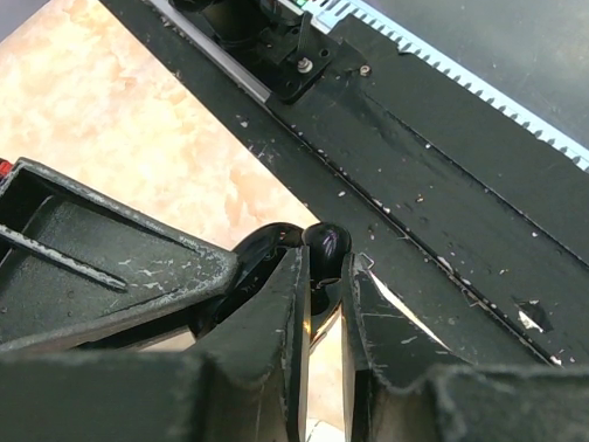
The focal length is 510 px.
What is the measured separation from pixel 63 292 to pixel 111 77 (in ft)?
1.317

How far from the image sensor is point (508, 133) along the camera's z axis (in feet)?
1.175

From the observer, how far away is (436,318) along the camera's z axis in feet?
1.124

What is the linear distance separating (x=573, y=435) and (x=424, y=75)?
398 millimetres

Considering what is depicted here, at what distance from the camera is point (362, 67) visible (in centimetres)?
41.3

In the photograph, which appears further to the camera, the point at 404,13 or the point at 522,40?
the point at 404,13

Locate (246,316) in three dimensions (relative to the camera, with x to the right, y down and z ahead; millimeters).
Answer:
(-9, 18, 99)

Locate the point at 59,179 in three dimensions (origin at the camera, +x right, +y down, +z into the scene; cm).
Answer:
(-7.7, -1.4, 16.9)

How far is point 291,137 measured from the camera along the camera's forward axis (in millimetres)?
427

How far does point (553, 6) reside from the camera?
38.5 centimetres

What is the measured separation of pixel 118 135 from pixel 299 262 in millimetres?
398

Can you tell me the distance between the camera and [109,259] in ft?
0.559

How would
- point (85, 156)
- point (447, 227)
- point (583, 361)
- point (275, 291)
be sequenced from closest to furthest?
point (275, 291) → point (583, 361) → point (447, 227) → point (85, 156)

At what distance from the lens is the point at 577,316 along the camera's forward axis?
31.1 centimetres

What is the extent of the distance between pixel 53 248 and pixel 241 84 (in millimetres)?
320

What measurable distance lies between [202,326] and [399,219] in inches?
8.88

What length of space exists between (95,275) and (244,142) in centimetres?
28.8

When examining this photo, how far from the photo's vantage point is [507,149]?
0.356 m

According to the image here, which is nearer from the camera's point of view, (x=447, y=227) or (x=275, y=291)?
(x=275, y=291)

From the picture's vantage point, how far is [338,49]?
43.0cm

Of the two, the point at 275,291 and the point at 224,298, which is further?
the point at 224,298

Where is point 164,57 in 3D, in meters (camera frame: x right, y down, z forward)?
(-0.129, -0.162, 0.502)

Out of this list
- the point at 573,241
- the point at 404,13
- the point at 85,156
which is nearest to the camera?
the point at 573,241
